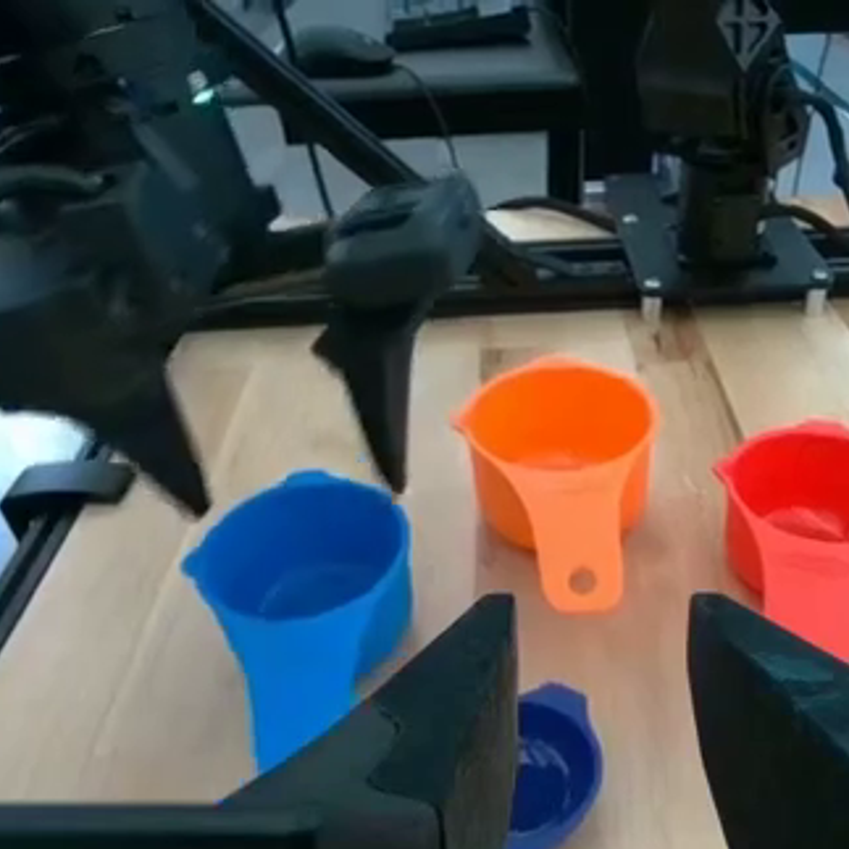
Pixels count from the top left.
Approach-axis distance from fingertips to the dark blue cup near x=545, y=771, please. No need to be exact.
135 millimeters or so.
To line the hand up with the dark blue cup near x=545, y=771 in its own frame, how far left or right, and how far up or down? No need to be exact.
Move the gripper 9 millimeters left and 136 millimeters down.
